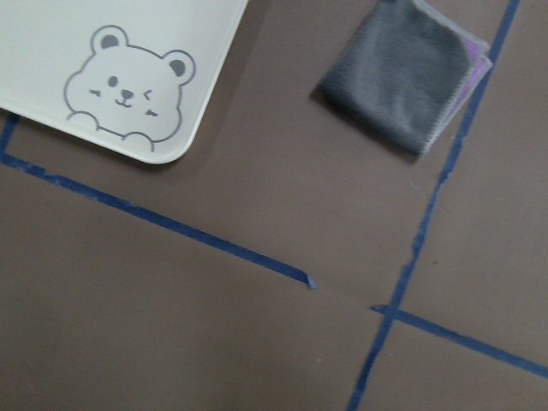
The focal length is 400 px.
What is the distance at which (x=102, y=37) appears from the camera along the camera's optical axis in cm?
37.0

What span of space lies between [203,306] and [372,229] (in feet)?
0.562

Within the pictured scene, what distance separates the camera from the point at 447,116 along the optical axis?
1.212 feet

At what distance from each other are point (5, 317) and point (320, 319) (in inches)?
11.31

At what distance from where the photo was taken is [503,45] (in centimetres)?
37.9

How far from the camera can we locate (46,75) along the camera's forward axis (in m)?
0.367

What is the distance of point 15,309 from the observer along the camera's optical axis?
359mm

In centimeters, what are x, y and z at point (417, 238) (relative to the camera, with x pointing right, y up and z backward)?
(13.3, -3.2, -36.9)

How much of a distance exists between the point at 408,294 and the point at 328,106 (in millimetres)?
191

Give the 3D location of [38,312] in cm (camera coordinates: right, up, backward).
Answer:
(-21.5, -9.8, -36.0)

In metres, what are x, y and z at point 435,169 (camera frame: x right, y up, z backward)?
(0.151, 0.033, -0.372)

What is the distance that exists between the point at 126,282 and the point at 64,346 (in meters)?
0.079

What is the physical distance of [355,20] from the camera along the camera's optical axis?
0.377 metres

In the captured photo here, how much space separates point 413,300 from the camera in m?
0.367

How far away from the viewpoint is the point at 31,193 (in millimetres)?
364

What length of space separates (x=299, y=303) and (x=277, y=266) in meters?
0.039

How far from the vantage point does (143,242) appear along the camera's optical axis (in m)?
0.364

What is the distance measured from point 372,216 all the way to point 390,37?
16.8 cm
